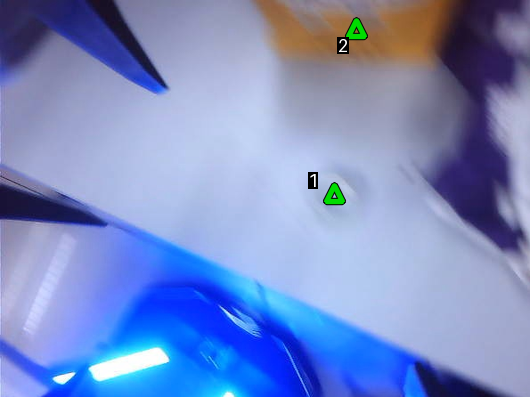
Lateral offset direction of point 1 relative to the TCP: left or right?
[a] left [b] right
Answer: b
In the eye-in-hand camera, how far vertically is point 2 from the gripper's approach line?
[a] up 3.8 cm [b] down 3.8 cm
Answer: a
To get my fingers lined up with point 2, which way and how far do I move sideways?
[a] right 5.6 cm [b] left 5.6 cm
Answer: a
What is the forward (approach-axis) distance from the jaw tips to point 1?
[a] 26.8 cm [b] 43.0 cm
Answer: a
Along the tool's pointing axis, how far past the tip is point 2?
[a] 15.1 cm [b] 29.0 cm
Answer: b
